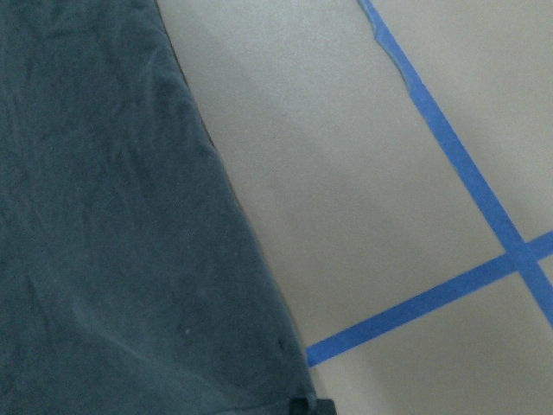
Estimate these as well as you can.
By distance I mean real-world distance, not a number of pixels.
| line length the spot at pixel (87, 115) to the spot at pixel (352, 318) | 21 cm. |
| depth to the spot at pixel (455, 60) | 22 cm. |
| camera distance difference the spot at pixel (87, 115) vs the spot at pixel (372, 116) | 4 cm. |
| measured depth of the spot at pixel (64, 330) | 24 cm. |
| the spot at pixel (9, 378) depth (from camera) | 24 cm. |
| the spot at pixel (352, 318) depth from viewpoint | 21 cm. |
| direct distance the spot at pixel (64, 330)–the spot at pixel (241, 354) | 11 cm. |
